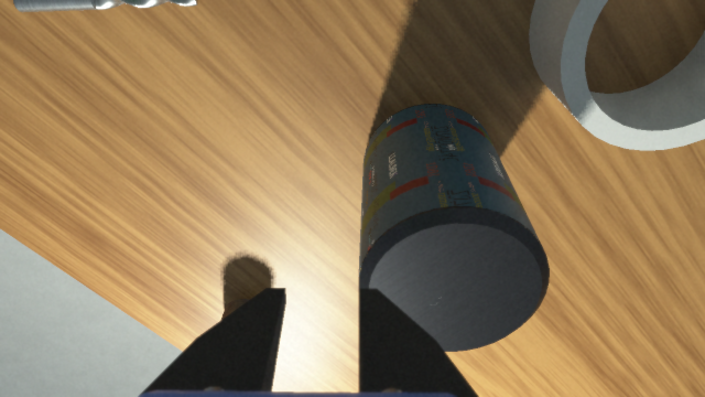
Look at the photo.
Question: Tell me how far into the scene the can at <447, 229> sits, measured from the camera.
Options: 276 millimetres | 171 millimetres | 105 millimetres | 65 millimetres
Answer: 171 millimetres

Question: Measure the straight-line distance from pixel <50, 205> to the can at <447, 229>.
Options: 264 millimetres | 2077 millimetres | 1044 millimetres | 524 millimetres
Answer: 264 millimetres

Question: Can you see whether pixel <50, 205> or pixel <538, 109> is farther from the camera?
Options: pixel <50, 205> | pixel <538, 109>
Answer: pixel <50, 205>

